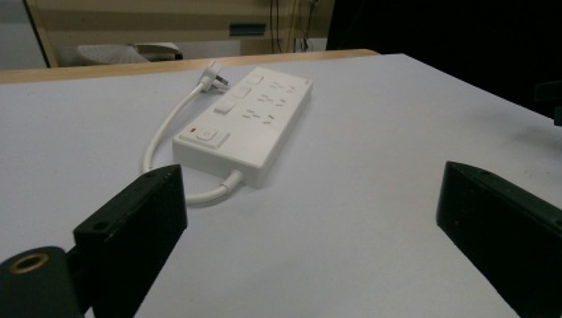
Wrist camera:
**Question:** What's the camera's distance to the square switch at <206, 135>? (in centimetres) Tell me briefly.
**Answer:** The square switch at <206, 135> sits 26.1 cm from the camera.

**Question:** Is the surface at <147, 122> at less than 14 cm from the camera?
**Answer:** Nope

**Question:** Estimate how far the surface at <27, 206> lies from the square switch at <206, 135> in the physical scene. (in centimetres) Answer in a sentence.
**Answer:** The 3D distance between the square switch at <206, 135> and the surface at <27, 206> comes to 14.0 cm.

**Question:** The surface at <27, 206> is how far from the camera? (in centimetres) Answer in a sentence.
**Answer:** The surface at <27, 206> has a depth from the camera of 20.8 cm.

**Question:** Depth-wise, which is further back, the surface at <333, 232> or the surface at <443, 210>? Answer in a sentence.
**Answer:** Between the surface at <443, 210> and the surface at <333, 232>, the one that lies farther from the camera is the surface at <333, 232>.

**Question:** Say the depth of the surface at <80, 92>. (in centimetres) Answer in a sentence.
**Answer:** The distance from the camera to the surface at <80, 92> is 34.1 cm.

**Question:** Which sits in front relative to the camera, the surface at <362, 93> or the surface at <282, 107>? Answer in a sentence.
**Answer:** Looking at the surface at <362, 93> and the surface at <282, 107>, the camera sits closer to the surface at <282, 107>.

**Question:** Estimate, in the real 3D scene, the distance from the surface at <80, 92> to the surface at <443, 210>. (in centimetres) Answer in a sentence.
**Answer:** The segment joining the surface at <80, 92> and the surface at <443, 210> has a length of 39.6 cm.

